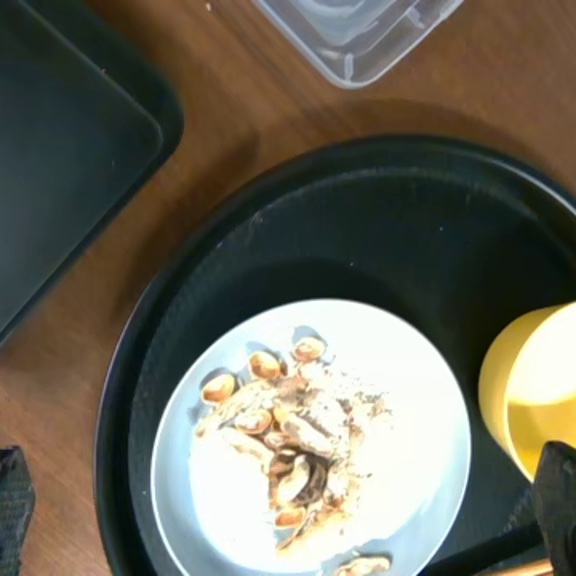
Input: The gripper should point straight at the white plate at (216, 535). How far must it move in each in-plane direction (millimetres)? No need to be exact. Digits only. Positive means right and up.
Output: -40, -187
Input: Is the gripper going to be short of the white plate at (216, 535) even after moving 200 mm in the direction it points? (yes/no)
Output: no
Input: Would lining up on the black tray at (412, 224) mean heading right? (yes/no)
Output: yes
Input: How far is the black tray at (412, 224) beyond where the jaws currently end, along the gripper axis (millimetres)? No need to be exact. Digits only.
Output: 232
